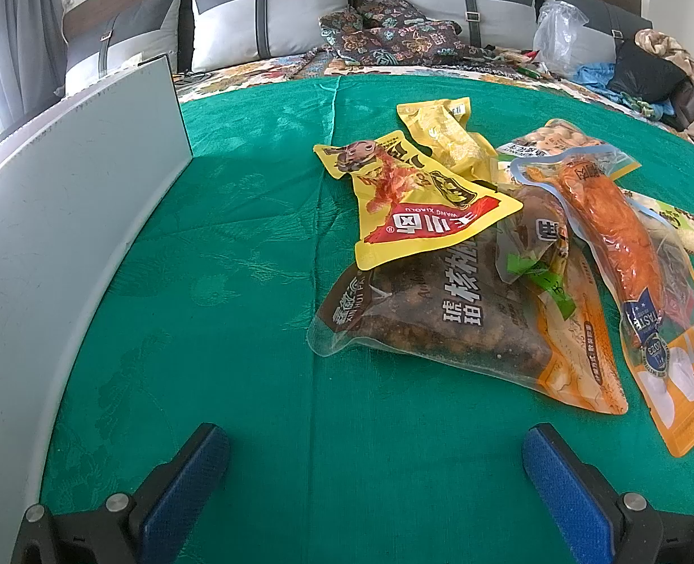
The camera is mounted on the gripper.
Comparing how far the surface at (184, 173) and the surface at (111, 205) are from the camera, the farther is the surface at (184, 173).
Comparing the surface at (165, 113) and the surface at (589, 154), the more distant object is the surface at (165, 113).
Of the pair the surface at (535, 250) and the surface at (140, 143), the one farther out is the surface at (140, 143).
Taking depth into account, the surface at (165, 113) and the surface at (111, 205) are 9.6 centimetres apart.
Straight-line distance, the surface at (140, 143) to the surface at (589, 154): 28.2 centimetres.
